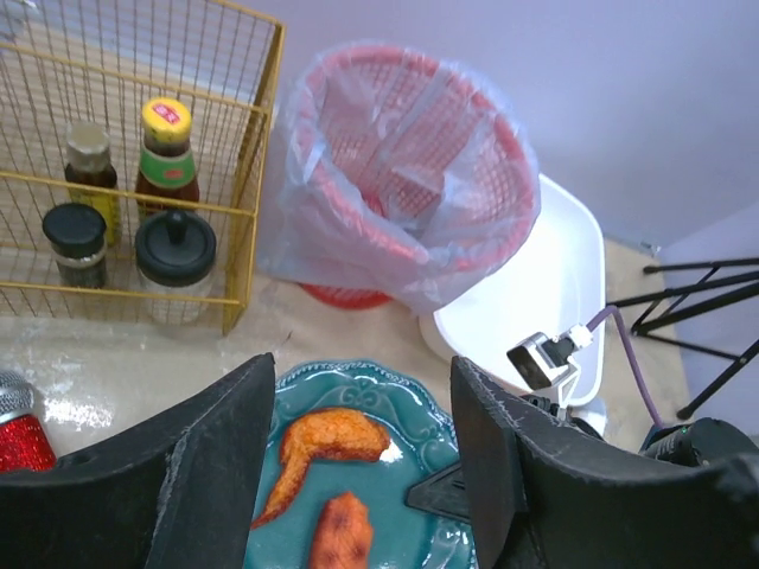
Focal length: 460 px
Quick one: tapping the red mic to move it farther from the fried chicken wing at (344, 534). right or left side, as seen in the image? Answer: right
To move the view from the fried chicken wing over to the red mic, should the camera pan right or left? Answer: left
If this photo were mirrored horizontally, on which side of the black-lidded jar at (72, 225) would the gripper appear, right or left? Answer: left
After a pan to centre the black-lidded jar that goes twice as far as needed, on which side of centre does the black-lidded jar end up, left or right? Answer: right
